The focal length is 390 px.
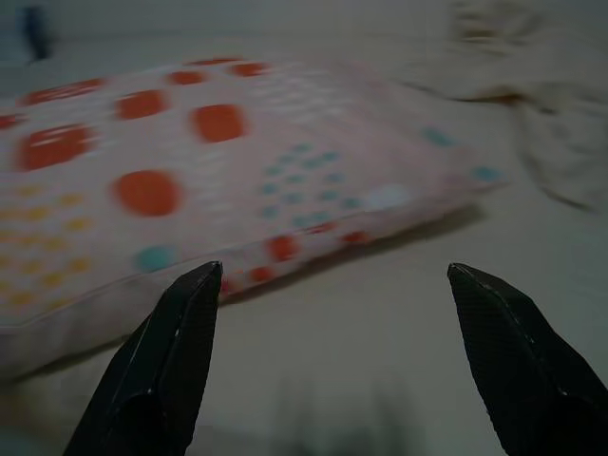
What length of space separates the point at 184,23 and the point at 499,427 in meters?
1.09

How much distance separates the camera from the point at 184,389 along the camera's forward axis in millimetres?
78

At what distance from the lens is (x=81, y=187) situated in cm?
35.6

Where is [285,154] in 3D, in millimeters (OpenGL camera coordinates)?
(-21, 75, -405)

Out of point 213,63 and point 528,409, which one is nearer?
point 528,409

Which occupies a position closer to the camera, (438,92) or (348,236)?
(348,236)

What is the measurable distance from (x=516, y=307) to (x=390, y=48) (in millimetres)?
888

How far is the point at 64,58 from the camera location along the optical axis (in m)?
0.97

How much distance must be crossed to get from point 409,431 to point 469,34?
0.82m

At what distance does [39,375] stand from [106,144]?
0.23 metres

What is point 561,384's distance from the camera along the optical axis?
6.6 centimetres

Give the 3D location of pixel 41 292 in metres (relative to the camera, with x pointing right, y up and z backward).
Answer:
(-0.222, -0.055, -0.326)

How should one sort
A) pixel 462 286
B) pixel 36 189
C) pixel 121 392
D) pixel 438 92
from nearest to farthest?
pixel 121 392 → pixel 462 286 → pixel 36 189 → pixel 438 92

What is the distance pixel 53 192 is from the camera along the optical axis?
1.149 ft

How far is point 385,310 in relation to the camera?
16.80 inches

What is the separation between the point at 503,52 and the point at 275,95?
23.82 inches

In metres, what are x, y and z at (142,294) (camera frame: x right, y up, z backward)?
(-0.148, -0.061, -0.352)

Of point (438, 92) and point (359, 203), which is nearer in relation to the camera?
point (359, 203)

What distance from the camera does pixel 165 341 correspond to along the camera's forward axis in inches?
2.92

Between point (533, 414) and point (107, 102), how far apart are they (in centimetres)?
48.2

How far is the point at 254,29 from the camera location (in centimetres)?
94.2

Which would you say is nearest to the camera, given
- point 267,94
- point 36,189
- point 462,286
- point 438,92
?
point 462,286

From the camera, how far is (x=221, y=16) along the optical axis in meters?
0.93
